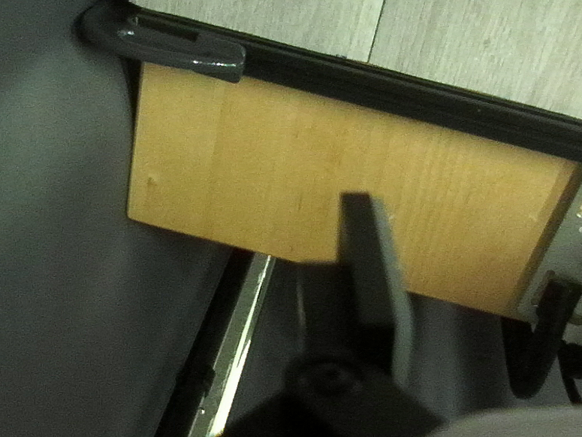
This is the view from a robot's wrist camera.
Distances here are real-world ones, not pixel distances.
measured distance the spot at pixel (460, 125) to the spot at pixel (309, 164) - 104 millimetres.
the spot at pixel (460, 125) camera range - 507 millimetres.
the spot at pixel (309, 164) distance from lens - 548 millimetres.
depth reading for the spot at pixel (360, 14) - 493 millimetres.
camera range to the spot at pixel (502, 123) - 502 millimetres.
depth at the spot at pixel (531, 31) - 482 millimetres.
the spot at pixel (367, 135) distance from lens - 530 millimetres.
